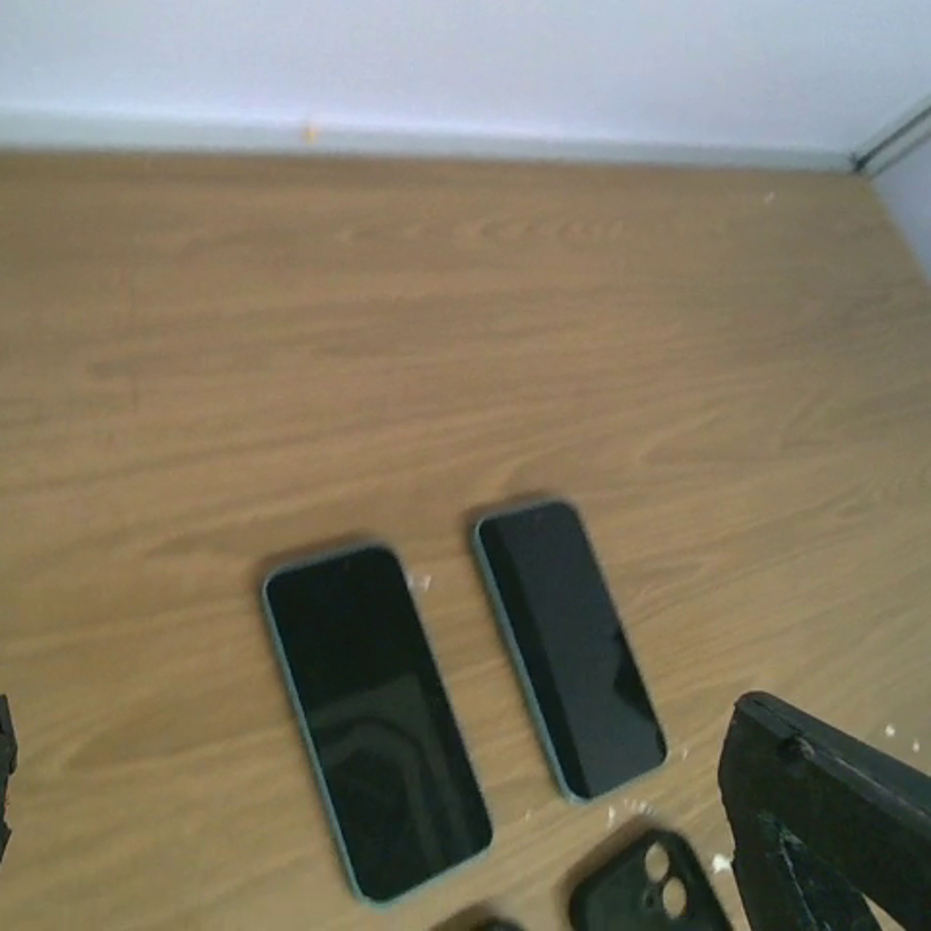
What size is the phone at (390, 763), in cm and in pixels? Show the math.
Real size ≈ 14.5 cm
Edges: (321, 556), (429, 880)
Apparent size = sqrt((429 - 321)^2 + (880 - 556)^2) = 342 px
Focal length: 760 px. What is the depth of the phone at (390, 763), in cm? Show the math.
Depth = focal length * real size / apparent size = 760 * 14.5 / 342 = 32.2 cm
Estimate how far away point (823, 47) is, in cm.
58.3
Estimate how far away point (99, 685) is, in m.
0.301
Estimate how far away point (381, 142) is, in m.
0.484
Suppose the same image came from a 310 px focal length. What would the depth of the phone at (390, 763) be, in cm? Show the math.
Depth = focal length * real size / apparent size = 310 * 14.5 / 342 = 13.1 cm
